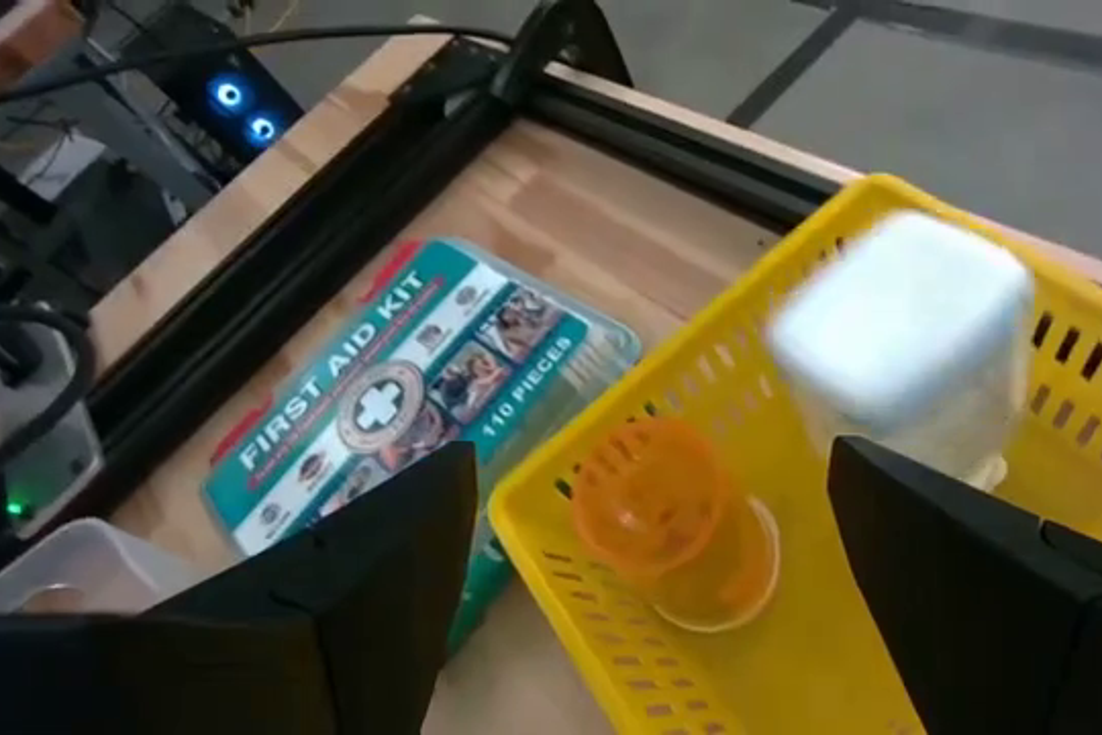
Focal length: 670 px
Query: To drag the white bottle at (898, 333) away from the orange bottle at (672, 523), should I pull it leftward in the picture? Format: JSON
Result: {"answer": "no"}
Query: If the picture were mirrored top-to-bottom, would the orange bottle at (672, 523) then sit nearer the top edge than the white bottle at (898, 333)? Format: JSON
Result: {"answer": "yes"}
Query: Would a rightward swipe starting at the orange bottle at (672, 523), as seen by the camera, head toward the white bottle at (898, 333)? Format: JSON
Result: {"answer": "yes"}
